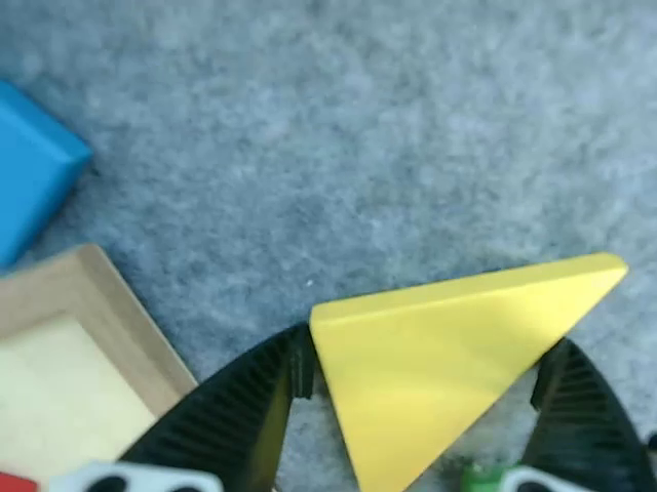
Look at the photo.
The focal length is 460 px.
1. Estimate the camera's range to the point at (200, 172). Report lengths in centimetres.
About 9.7 centimetres.
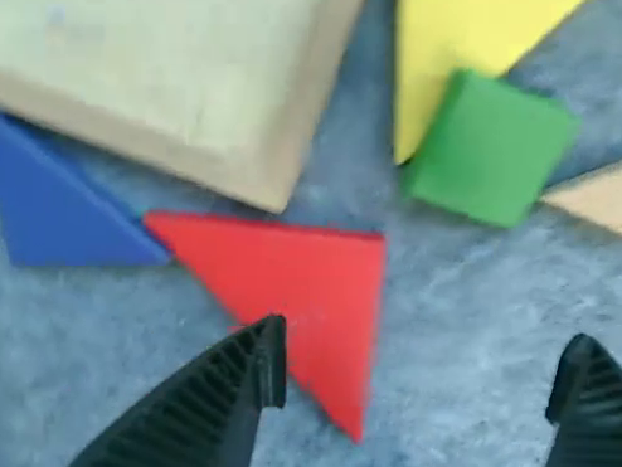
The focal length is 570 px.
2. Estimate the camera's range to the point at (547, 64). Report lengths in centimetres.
About 14.7 centimetres.
